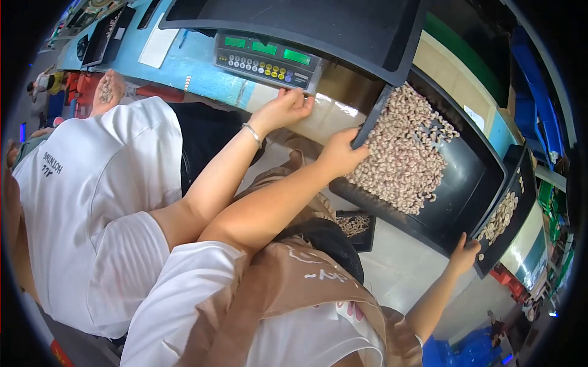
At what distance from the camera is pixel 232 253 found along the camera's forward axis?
20.4 centimetres

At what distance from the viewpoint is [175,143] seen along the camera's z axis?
30.0 centimetres

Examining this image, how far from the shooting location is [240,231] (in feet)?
0.844

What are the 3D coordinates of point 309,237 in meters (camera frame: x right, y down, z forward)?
(0.035, 0.100, 0.389)

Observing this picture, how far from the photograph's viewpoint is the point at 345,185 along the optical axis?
0.409 m

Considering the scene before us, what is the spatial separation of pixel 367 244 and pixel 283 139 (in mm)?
928

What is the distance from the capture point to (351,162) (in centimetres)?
30.4

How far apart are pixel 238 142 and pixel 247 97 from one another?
0.532 feet

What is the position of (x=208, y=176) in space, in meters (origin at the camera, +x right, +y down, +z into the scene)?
(-0.153, -0.026, 0.317)

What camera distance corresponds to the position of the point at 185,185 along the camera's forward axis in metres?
0.351

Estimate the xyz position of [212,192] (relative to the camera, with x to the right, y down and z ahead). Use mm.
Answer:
(-138, 4, 303)

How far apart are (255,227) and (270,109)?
0.667 ft

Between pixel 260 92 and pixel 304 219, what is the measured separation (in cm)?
33.8

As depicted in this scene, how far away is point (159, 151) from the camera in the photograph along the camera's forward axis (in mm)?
271

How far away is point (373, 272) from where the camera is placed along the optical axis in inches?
53.17

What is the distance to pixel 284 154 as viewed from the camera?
1.084 meters

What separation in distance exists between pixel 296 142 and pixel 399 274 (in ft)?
4.507
